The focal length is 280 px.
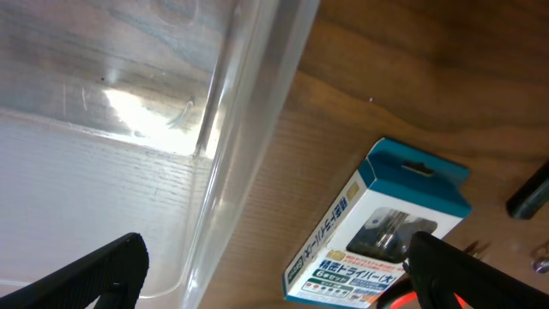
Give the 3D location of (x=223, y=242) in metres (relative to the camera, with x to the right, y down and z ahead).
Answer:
(-0.037, 0.068, 0.212)

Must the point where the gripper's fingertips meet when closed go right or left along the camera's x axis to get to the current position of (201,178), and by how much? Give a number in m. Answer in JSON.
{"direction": "left", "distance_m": 0.045}

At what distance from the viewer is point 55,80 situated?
0.141 meters

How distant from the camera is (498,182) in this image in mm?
193

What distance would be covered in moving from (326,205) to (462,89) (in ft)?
0.356

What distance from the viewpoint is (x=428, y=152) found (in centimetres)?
17.6

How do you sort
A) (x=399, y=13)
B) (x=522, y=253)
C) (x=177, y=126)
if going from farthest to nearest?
(x=522, y=253) → (x=177, y=126) → (x=399, y=13)

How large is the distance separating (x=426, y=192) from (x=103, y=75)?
194mm

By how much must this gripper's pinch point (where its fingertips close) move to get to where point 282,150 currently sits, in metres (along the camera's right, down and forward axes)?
(0.007, -0.036, 0.076)

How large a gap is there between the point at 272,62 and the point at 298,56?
0.014 metres

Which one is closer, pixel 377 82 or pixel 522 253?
pixel 377 82

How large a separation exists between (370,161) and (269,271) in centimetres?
13.1

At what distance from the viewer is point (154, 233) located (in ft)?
0.667

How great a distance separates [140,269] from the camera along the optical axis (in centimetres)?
9.2

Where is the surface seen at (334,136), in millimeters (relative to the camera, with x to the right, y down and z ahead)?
(37, -10, 167)

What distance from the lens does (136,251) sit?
3.55 inches

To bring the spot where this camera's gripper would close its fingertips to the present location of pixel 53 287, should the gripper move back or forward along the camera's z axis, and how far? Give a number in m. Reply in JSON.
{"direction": "back", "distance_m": 0.036}

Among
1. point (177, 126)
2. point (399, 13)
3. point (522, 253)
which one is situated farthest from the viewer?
point (522, 253)

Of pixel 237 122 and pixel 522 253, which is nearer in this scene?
pixel 237 122

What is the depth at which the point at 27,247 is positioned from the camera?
0.672 feet

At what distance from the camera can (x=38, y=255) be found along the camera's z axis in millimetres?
210

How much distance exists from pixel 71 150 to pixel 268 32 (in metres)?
0.133

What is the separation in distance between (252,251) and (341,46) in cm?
16.1

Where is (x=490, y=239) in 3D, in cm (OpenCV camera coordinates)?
(18.0, 7.2, 22.7)

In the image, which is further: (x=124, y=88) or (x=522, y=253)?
(x=522, y=253)

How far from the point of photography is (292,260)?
227 millimetres

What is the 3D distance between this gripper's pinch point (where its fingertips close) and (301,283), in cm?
13.4
